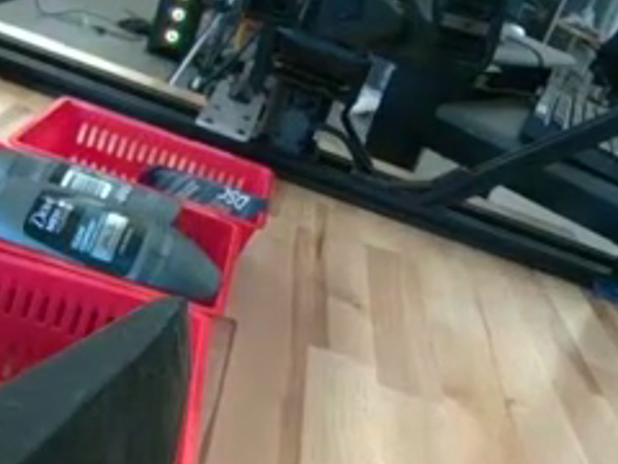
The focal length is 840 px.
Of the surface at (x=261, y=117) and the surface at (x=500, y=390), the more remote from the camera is the surface at (x=261, y=117).
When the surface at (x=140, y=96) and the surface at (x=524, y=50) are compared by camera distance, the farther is the surface at (x=524, y=50).
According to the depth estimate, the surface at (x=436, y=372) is 507 mm from the camera.
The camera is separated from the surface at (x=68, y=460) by 74 mm.
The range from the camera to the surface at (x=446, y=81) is 1099 mm.
